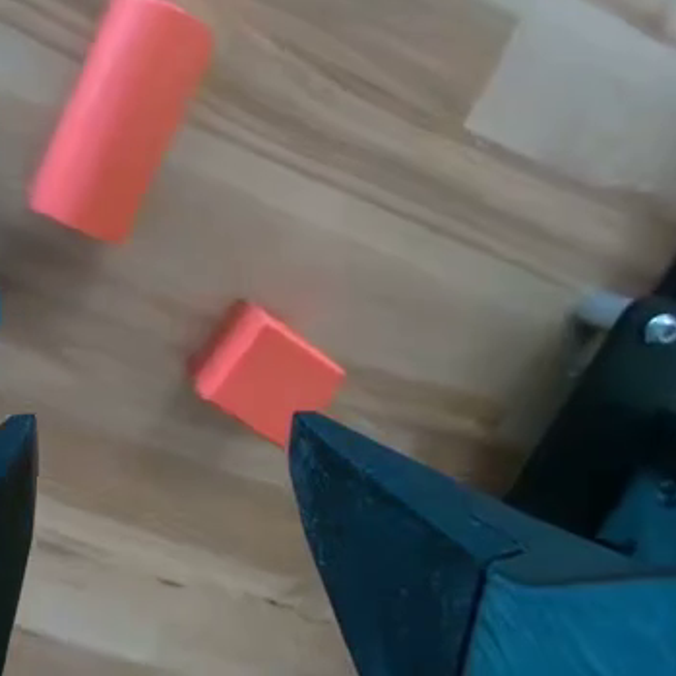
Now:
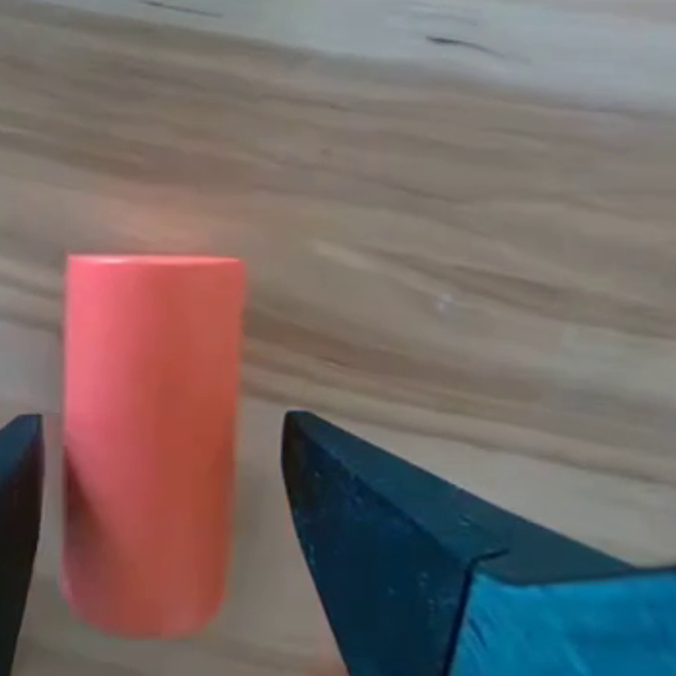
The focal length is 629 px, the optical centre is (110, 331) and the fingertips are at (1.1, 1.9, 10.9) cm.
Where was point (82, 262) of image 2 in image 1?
out of view
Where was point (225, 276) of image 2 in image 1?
[198, 30]
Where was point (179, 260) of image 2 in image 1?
[178, 9]
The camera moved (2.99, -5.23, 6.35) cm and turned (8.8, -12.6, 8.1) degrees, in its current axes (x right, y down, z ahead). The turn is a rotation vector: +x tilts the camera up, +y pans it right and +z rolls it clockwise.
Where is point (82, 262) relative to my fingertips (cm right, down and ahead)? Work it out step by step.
In image 1: out of view, so can't triangulate
Depth by eye ≈ 9.8 cm
Right of the camera = (x - centre x) × depth / focal length = (82 - 110) × 9.8 / 629 = -0.4 cm
Down from the camera = (y - centre y) × depth / focal length = (262 - 331) × 9.8 / 629 = -1.1 cm
Offset = (right, down, depth) - fingertips = (-0.4, -1.1, 9.8) - (1.1, 1.9, 10.9) = (-1.5, -3.0, -1.1) cm
Is that point where the fingertips would close? no
